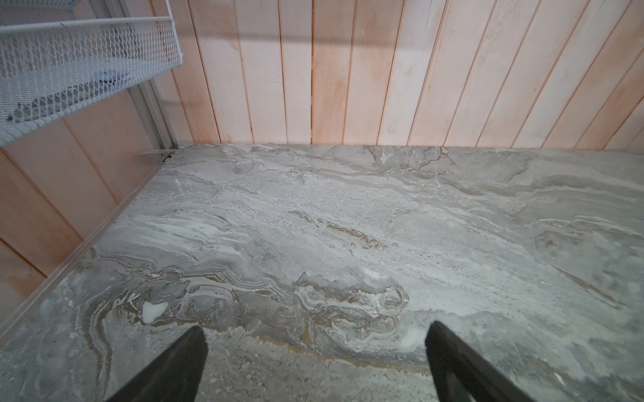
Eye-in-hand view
Q1. How far does the spot at 476,136 lie from the point of view of this shot? Use centimeters.
A1. Looks like 47 cm.

Q2. Estimate the camera's range to the spot at 416,384. Use centimeters.
A2. That's 16 cm.

Q3. Compare the depth of the spot at 516,298 and the spot at 271,372. Which is farther?
A3. The spot at 516,298 is further away.

Q4. What is the depth value of the spot at 578,357? Use centimeters.
A4. It's 18 cm away.

